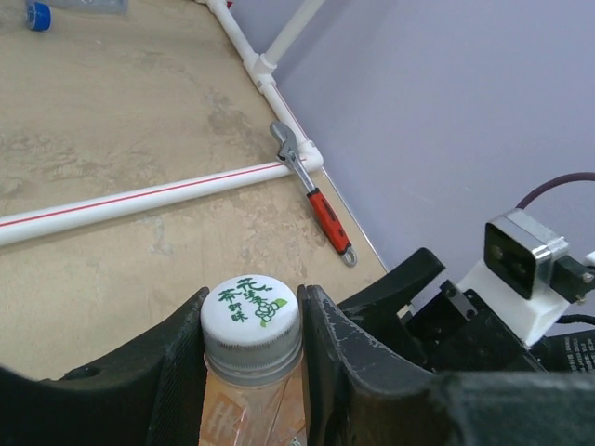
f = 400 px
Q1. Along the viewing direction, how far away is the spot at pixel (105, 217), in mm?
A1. The depth is 416 mm.

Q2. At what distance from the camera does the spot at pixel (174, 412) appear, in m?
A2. That's 0.080 m.

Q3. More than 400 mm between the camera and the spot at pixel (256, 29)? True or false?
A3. True

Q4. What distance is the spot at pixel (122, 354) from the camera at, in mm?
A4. I'd estimate 84 mm.

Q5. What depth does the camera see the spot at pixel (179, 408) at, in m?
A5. I'd say 0.085 m.

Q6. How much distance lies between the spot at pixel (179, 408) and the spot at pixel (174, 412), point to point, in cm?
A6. Looks like 0.5 cm.

